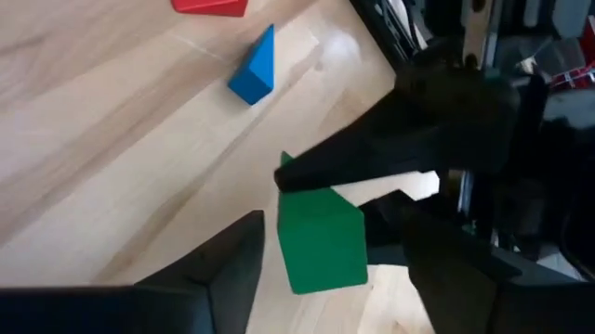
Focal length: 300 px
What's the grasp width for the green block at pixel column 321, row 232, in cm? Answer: ~2.7cm
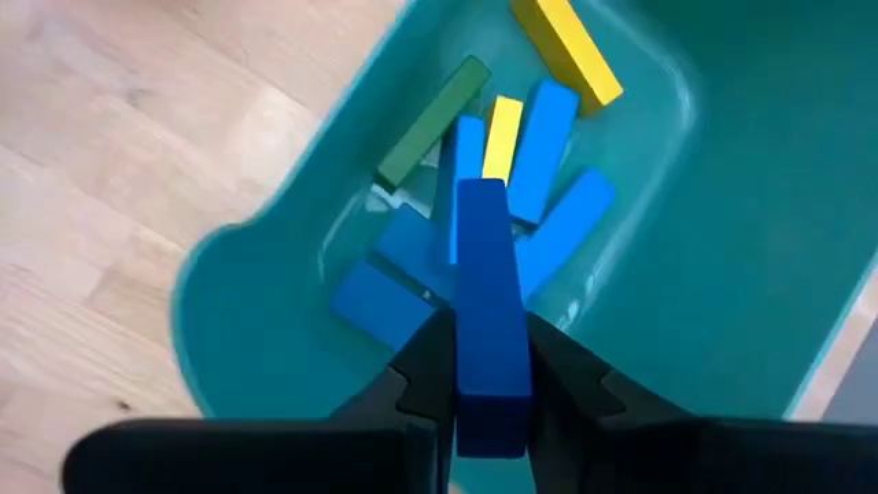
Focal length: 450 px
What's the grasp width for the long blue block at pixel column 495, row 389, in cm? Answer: ~1.4cm
